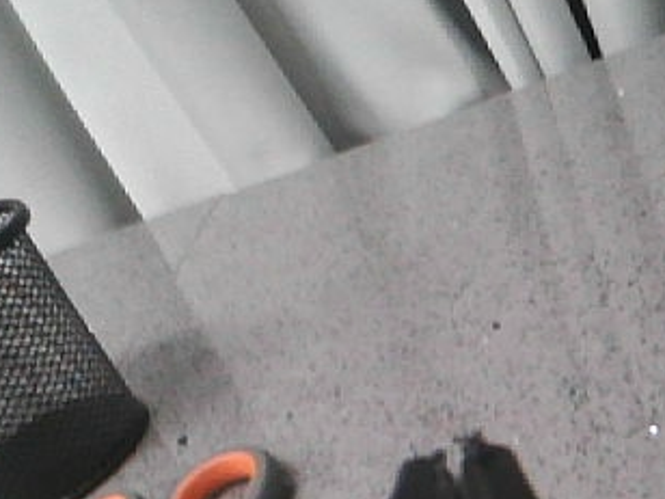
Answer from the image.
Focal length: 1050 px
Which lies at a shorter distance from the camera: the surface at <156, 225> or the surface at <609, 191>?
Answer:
In the comparison between the surface at <156, 225> and the surface at <609, 191>, the closer to the camera is the surface at <609, 191>.
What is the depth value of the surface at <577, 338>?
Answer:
Measured from the camera, the surface at <577, 338> is 343 millimetres away.
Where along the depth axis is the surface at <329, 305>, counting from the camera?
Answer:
The distance from the camera to the surface at <329, 305> is 452 millimetres.
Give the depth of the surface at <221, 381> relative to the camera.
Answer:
The surface at <221, 381> is at a depth of 435 millimetres.
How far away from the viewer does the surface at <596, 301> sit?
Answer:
The surface at <596, 301> is at a depth of 358 millimetres.
